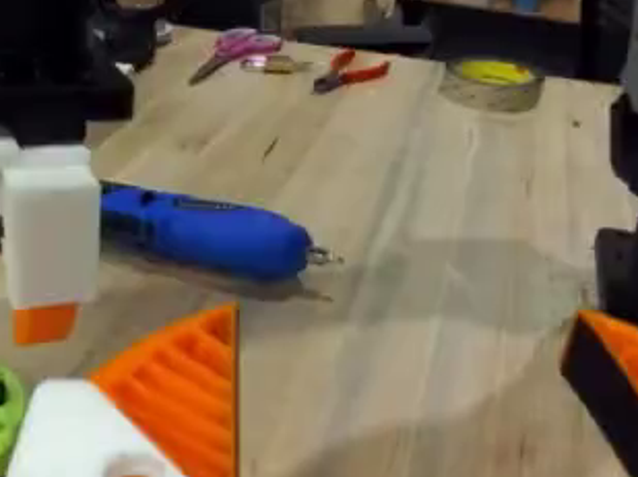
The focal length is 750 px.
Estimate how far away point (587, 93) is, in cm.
84.0
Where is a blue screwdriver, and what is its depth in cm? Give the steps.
Position in the image: (228, 238)
Endpoints: (213, 270), (225, 203)
Apparent size = sqrt((225 - 213)^2 + (270 - 203)^2) = 68 px
Real size ≈ 4.5 cm
Depth = focal length * real size / apparent size = 750 * 4.5 / 68 = 49.6 cm
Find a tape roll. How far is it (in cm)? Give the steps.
Position in the image: (490, 83)
Endpoints: (446, 78), (542, 92)
Apparent size = sqrt((542 - 446)^2 + (92 - 78)^2) = 97 px
Real size ≈ 10.1 cm
Depth = focal length * real size / apparent size = 750 * 10.1 / 97 = 78.1 cm
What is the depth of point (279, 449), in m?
0.382
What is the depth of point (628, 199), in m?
0.629
